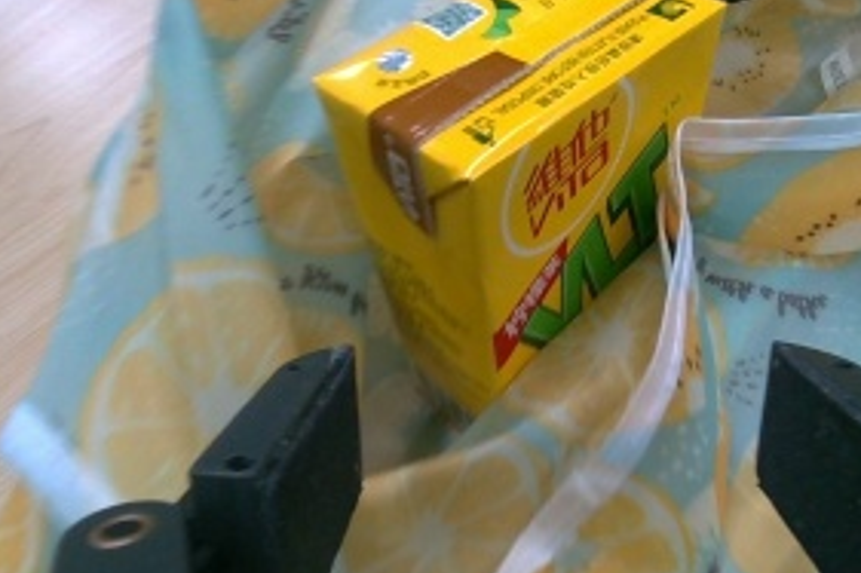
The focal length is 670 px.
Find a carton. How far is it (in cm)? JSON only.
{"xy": [504, 114], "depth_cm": 10.3}
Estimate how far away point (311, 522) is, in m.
0.080
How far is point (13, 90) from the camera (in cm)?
30.5
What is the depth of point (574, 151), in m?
0.111
